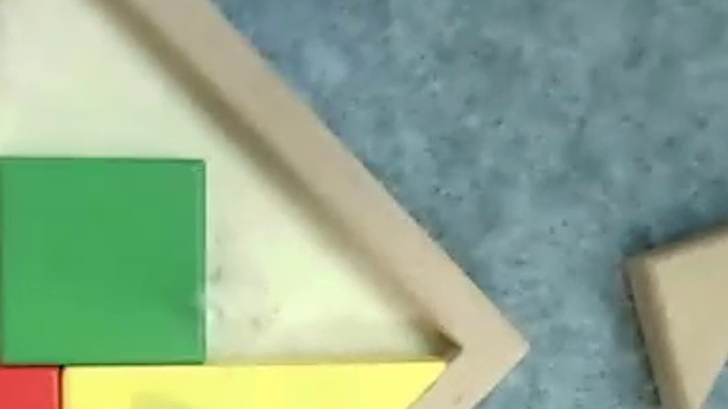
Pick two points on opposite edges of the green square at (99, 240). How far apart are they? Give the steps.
Physical span ≈ 3.5 cm
Opposite edges: (99, 158), (99, 364)
Span in the image = 364 - 158 = 206 px
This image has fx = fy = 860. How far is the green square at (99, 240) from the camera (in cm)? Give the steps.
Depth = focal length × physical span / span in the image = 860 × 3.5 / 206 = 14.6 cm
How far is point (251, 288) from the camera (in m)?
0.157
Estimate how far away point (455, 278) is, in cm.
15.7
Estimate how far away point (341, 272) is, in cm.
15.7
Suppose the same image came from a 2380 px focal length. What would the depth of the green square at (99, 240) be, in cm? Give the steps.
Depth = focal length × physical span / span in the image = 2380 × 3.5 / 206 = 40.4 cm
